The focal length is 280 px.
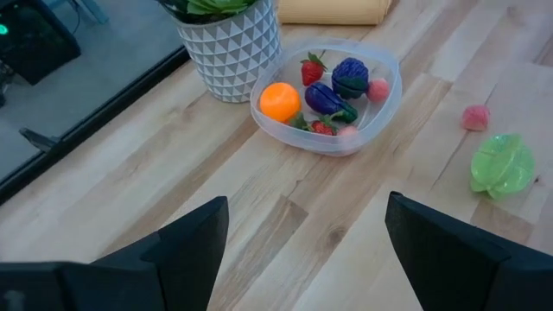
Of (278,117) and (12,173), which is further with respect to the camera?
(12,173)

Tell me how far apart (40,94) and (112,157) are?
94.67 inches

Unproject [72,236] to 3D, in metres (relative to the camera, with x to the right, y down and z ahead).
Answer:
(-0.258, 0.097, 0.345)

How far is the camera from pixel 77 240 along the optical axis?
34.0 centimetres

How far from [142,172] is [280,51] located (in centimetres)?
26.0

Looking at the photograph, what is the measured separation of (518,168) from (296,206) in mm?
215

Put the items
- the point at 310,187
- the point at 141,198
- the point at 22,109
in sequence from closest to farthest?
1. the point at 310,187
2. the point at 141,198
3. the point at 22,109

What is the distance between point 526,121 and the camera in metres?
0.322

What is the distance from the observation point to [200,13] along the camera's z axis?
320 millimetres

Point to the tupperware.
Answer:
[379,103]

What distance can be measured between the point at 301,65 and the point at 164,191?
10.27 inches

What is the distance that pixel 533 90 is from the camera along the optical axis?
34.4 centimetres

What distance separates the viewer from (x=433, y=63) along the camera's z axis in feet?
1.312

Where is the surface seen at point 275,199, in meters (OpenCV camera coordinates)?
(-0.004, 0.047, 0.324)

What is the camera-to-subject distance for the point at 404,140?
338 millimetres

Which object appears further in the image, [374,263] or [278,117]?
[278,117]

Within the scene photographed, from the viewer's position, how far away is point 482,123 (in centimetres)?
31.7

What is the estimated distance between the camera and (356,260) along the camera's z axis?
27.2 cm
